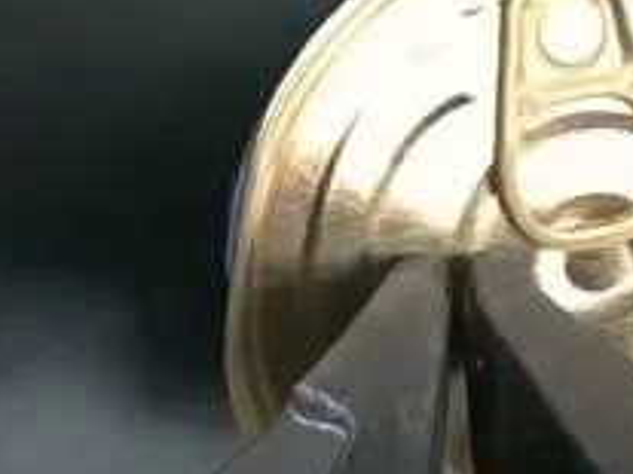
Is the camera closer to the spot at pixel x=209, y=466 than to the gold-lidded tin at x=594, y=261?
Nope
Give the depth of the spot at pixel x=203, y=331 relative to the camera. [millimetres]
150
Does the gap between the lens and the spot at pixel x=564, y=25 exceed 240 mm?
Nope
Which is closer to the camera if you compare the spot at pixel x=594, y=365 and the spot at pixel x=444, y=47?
spot at pixel x=594, y=365
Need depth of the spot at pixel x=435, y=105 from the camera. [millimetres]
103
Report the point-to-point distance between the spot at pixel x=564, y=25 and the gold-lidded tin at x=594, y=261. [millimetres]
25
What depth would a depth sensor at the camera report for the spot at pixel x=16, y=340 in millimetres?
147
